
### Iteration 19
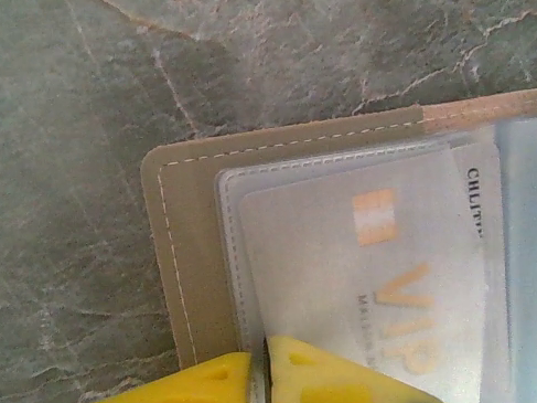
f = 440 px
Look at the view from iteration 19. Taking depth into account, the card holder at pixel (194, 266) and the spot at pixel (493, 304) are 3 inches apart.

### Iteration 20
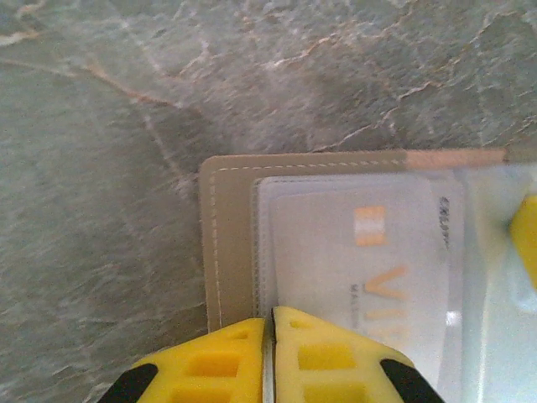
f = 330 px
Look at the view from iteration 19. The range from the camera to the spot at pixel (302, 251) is 4 inches.
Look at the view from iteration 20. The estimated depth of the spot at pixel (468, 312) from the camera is 4 inches.
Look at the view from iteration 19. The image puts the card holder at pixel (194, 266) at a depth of 4 inches.
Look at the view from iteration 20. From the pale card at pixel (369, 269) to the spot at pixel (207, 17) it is 3 inches.
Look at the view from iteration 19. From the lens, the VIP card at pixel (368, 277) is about 4 inches away.
